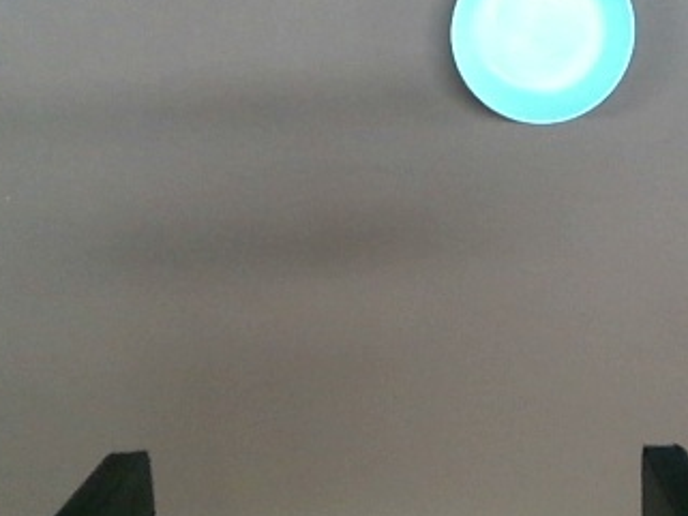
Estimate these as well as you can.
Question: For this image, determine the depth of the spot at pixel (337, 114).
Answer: About 60.7 centimeters.

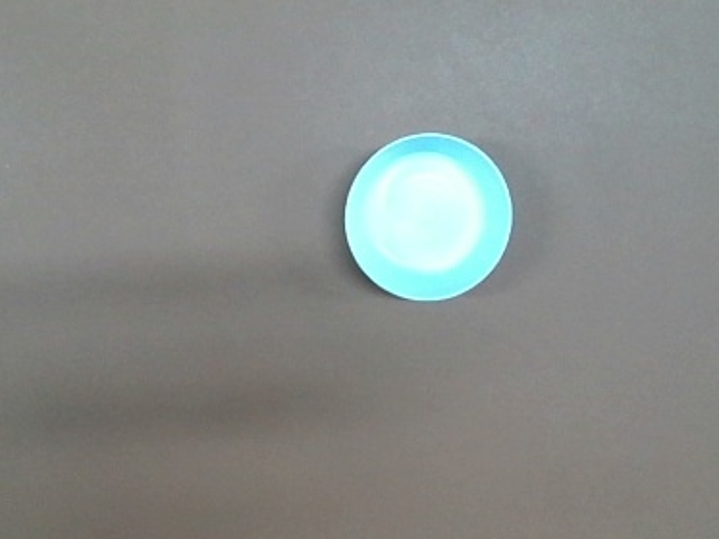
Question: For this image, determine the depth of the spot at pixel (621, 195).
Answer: About 58.3 centimeters.

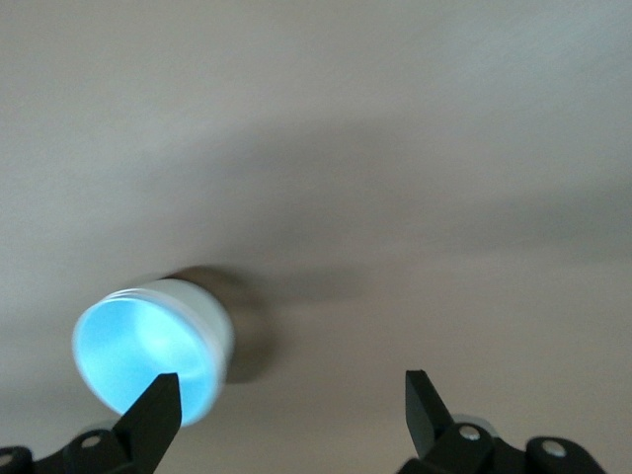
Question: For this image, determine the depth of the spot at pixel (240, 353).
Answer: About 36.0 centimeters.

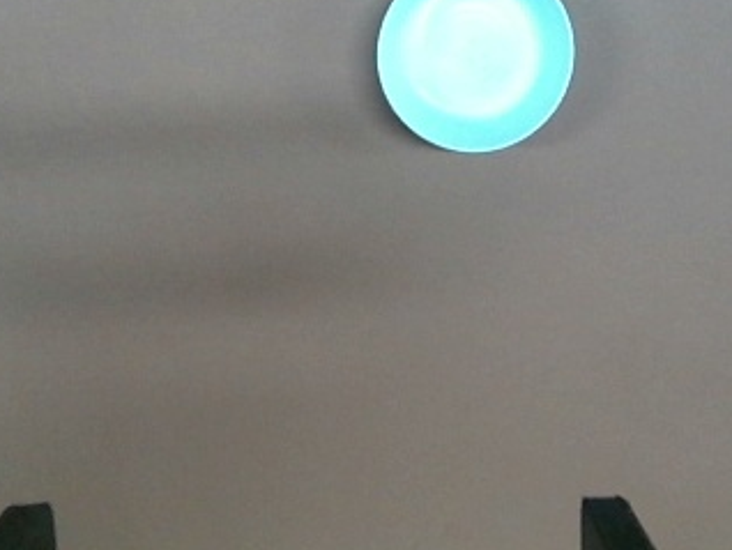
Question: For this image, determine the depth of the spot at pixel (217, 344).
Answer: About 65.6 centimeters.

